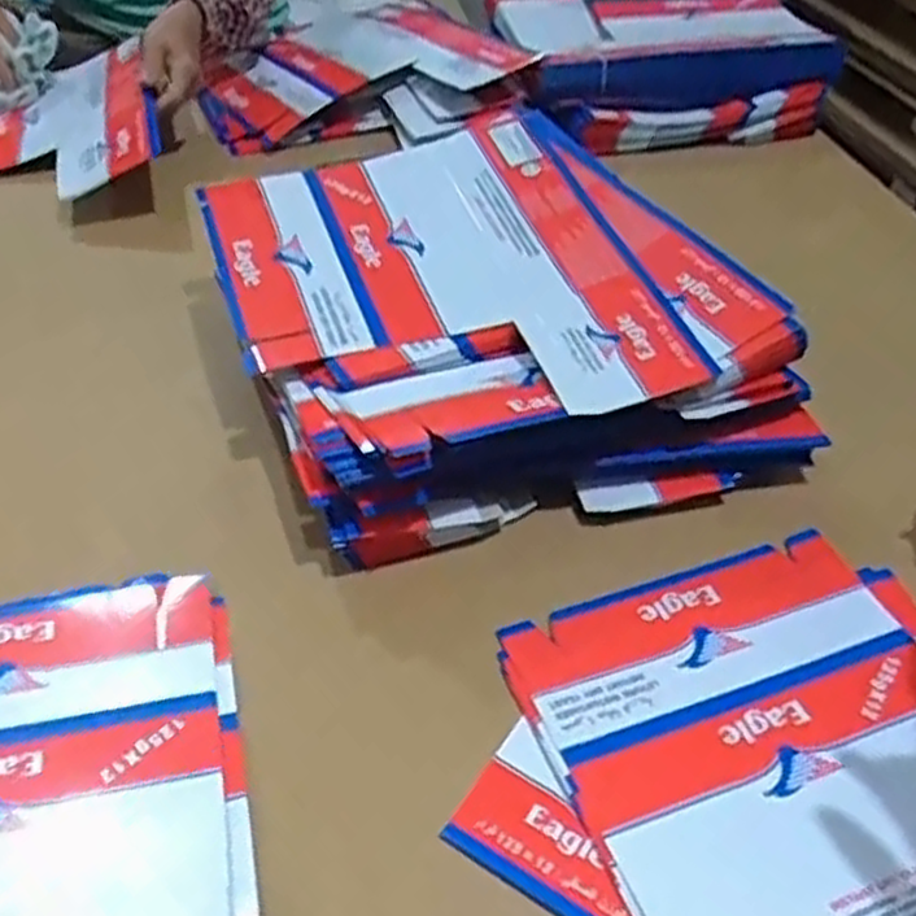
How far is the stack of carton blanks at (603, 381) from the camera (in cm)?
72.1
